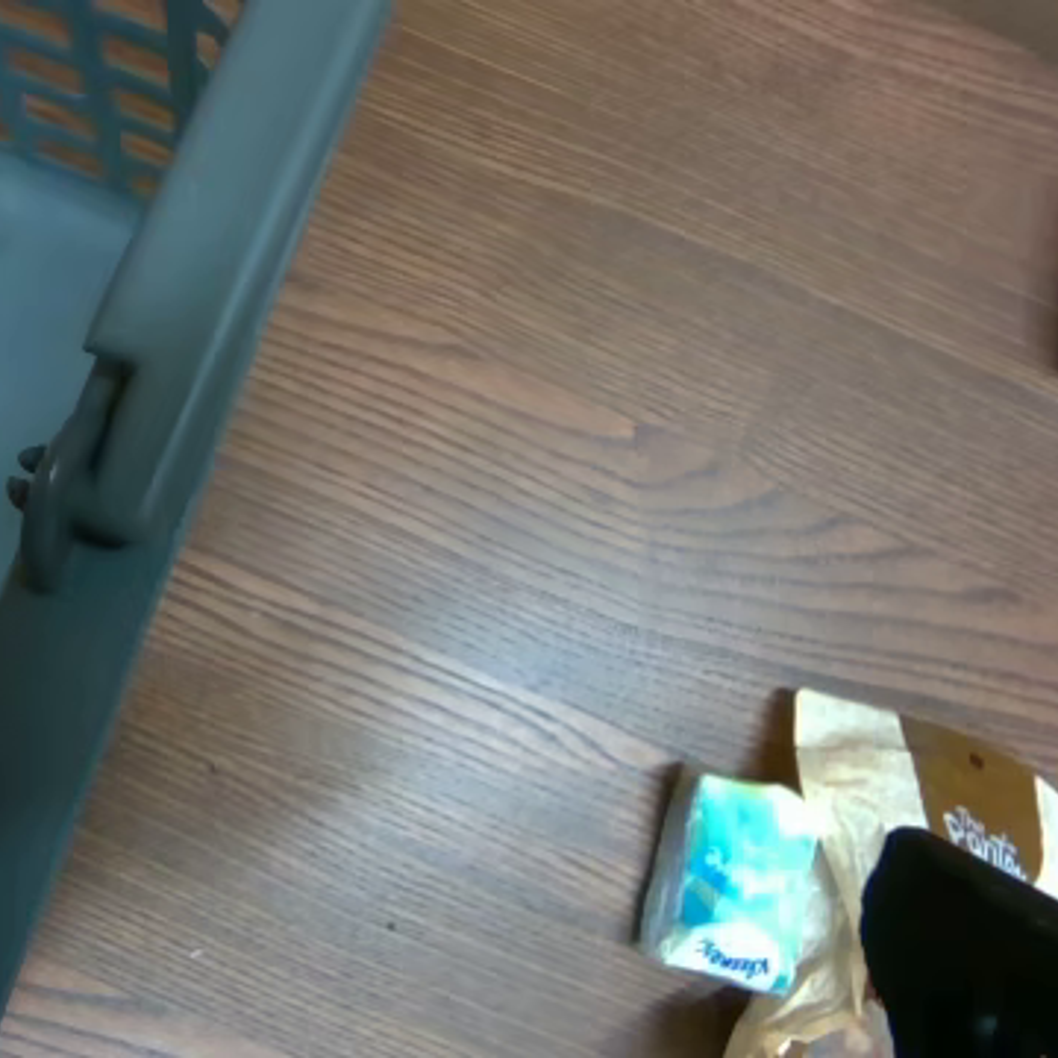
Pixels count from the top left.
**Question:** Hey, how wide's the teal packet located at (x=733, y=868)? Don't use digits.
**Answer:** fifty-eight millimetres

